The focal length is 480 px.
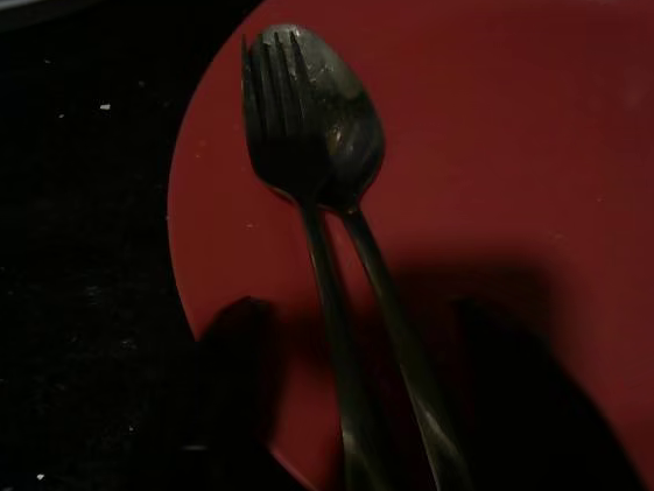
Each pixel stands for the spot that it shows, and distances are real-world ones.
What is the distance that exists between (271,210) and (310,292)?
0.027 meters

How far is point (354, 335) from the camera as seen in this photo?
101mm

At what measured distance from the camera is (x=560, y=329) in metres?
0.115

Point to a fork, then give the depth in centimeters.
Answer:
(283, 144), 12.5 centimeters

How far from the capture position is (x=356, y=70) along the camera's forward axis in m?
0.140

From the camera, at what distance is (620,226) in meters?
0.128

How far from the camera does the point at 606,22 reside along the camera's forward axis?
15.3cm

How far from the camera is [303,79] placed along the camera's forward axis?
0.430ft

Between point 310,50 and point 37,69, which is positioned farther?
point 37,69

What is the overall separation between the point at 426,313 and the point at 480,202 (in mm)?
36

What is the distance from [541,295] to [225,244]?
8.2 cm

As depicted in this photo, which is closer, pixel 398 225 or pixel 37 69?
pixel 398 225

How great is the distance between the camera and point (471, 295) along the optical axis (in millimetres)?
115

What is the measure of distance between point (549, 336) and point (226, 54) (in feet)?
0.385

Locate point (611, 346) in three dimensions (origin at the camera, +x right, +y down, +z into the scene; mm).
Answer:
(68, 24, 112)

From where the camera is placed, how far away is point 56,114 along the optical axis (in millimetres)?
161

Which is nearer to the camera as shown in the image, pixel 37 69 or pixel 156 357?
pixel 156 357

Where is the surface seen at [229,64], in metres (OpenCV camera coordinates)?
(-0.029, -0.053, 0.138)
